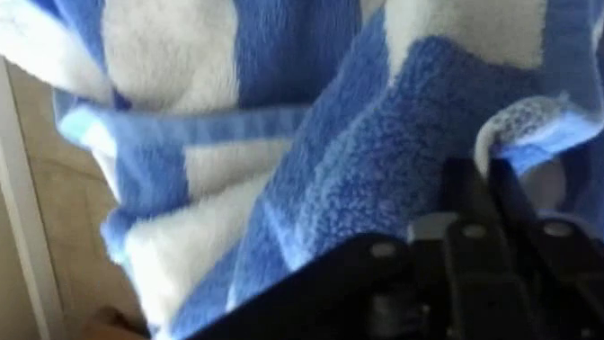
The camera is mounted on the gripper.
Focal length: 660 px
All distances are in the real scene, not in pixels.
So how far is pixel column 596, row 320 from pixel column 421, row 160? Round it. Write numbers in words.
Seven centimetres.
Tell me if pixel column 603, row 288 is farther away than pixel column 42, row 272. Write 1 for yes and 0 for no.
0
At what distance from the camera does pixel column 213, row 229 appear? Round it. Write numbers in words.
Thirty-three centimetres.
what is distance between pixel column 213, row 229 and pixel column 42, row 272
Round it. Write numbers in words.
One hundred ninety-one centimetres.
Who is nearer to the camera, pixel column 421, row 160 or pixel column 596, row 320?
Pixel column 596, row 320.
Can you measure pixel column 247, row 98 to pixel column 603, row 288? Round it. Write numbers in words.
Twenty-four centimetres.
